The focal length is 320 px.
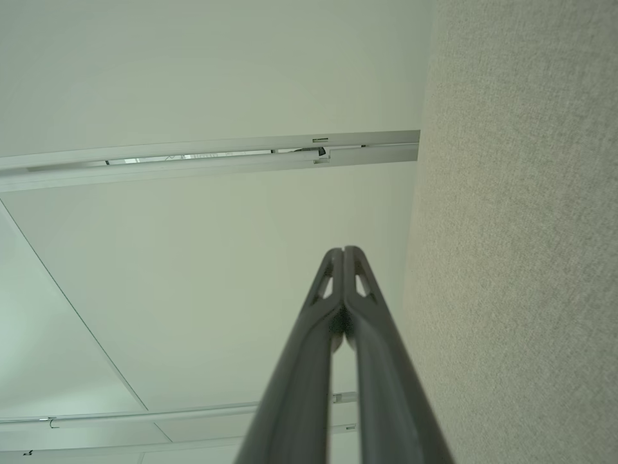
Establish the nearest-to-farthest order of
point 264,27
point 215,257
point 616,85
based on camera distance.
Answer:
1. point 616,85
2. point 264,27
3. point 215,257

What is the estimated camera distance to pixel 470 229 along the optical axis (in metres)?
0.26

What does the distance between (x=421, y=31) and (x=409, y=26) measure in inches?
1.05

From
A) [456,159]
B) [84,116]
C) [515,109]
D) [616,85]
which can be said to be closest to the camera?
[616,85]

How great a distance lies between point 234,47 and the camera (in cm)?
61.6

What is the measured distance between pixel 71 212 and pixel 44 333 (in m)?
0.43

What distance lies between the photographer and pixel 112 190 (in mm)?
720

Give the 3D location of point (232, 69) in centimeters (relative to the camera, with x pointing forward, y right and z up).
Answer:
(63.8, -15.1, 32.0)

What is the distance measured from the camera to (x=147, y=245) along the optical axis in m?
0.79

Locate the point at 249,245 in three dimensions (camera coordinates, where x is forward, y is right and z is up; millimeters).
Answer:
(816, -148, -35)

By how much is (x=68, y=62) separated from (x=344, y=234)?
2.219ft

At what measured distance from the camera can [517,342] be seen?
0.20m

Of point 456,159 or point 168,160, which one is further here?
point 168,160

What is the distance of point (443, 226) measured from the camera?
12.36 inches

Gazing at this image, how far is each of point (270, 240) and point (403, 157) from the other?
0.38m

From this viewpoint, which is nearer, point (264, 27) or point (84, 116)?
point (264, 27)

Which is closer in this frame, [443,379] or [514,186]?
[514,186]

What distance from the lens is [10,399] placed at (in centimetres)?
107.7

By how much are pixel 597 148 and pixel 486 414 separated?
21.7 centimetres

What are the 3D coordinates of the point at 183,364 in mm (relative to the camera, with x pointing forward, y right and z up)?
(1022, -392, -416)

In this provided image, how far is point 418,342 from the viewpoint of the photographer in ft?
1.34

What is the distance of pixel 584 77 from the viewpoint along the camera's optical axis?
14.2cm

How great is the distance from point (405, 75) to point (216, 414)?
122.4 centimetres
